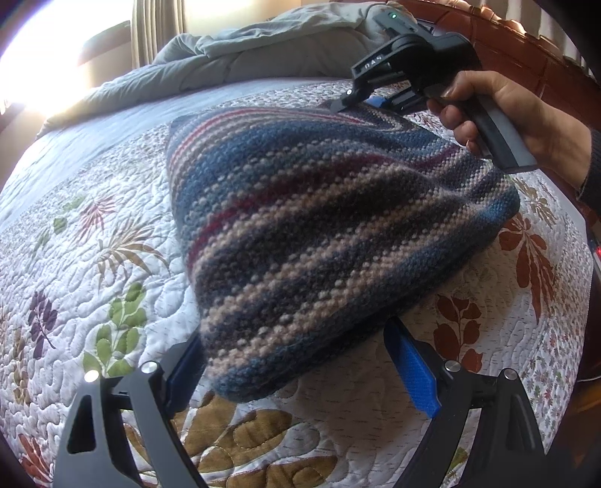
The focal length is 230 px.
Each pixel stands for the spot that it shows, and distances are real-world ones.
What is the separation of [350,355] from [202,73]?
2.519 ft

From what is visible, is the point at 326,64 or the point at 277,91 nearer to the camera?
the point at 277,91

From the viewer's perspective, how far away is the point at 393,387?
0.120 meters

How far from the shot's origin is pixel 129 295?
0.148 m

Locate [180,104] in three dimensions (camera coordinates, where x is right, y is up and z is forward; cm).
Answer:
(-30.1, 37.7, 42.8)

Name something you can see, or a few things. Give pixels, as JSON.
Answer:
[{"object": "floral quilt", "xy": [94, 262]}, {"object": "striped knitted garment", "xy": [319, 225]}, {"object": "reddish-brown headboard", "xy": [526, 56]}, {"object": "crumpled grey duvet", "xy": [263, 48]}]

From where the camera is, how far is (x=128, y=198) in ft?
0.705

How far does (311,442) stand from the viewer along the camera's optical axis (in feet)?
0.335

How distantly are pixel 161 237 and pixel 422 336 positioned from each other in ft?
0.758

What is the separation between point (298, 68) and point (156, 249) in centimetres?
63.8

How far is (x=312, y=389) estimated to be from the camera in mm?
122

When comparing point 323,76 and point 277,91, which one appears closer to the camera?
point 277,91

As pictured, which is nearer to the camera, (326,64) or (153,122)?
(153,122)

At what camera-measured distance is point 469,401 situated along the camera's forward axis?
47 millimetres

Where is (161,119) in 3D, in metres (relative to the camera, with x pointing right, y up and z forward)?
(-0.307, 0.299, 0.374)

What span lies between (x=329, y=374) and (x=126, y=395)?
0.111 meters

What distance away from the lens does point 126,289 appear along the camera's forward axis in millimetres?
150

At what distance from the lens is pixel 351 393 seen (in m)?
0.120
